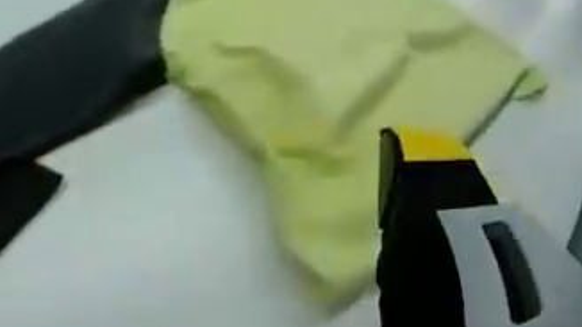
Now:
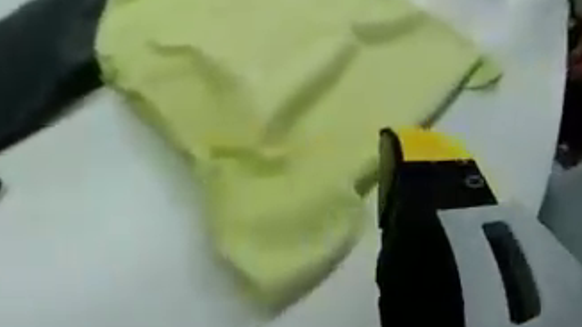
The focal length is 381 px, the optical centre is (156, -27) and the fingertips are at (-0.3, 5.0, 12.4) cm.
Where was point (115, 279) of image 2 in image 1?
[178, 277]
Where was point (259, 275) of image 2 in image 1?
[330, 273]
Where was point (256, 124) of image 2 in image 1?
[325, 124]
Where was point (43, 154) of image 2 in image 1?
[104, 150]
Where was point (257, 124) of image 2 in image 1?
[327, 124]
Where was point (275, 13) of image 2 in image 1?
[335, 17]
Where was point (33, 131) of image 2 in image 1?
[93, 127]
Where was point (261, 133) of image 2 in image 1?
[331, 133]
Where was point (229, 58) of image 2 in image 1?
[295, 59]
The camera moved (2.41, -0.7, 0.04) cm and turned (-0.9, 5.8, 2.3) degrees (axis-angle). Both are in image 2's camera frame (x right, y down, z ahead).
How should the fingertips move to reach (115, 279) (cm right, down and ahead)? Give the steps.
Match in image 1: (178, 277)
Lens distortion: too large to triangulate
Depth ≈ 15.1 cm
Right of the camera ≈ -2.2 cm
Down from the camera ≈ 16.0 cm
Offset = (right, down, depth) − fingertips = (-2.2, 16.0, 15.1) − (-0.3, 5.0, 12.4) = (-1.9, 11.0, 2.7) cm
Between the fingers? no
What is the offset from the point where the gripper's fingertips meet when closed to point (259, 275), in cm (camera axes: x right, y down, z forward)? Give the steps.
Match in image 1: (330, 273)
Lens distortion: too large to triangulate
Depth ≈ 14.0 cm
Right of the camera ≈ 5.1 cm
Down from the camera ≈ 15.1 cm
Offset = (right, down, depth) − fingertips = (5.1, 15.1, 14.0) − (-0.3, 5.0, 12.4) = (5.4, 10.1, 1.6) cm
Between the fingers? no
